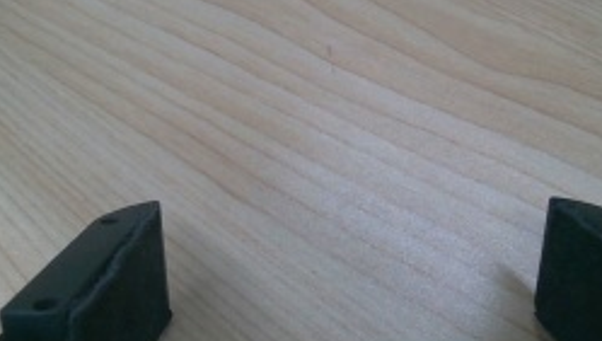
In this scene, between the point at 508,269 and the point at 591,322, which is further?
the point at 508,269

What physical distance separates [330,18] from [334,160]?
4.7cm

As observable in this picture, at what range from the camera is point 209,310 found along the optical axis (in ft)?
0.345

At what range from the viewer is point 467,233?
11.4cm

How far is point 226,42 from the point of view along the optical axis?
14.3cm

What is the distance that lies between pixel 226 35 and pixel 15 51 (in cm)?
5.6

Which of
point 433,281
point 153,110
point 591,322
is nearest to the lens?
point 591,322

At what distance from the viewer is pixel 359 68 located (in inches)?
5.46

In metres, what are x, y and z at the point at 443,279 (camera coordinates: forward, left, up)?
(0.109, -0.030, -0.023)

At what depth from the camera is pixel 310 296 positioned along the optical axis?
0.350 feet

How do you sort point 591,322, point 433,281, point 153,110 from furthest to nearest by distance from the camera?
point 153,110
point 433,281
point 591,322

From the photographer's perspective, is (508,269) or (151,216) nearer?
(151,216)

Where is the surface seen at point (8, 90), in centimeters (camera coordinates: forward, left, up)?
(13.4, 7.4, 2.0)

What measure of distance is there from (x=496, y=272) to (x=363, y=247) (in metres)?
0.028

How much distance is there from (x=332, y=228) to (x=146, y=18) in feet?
0.267

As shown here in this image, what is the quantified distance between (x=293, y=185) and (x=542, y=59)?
7.7 centimetres

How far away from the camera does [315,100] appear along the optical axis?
0.133 meters

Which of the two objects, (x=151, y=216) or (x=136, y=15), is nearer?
(x=151, y=216)

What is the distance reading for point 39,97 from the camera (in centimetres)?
13.3

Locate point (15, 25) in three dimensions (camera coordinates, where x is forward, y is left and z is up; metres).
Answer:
(0.147, 0.078, 0.040)

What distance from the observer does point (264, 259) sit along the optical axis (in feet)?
0.364

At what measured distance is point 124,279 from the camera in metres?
0.071

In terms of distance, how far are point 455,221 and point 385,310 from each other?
0.026 meters
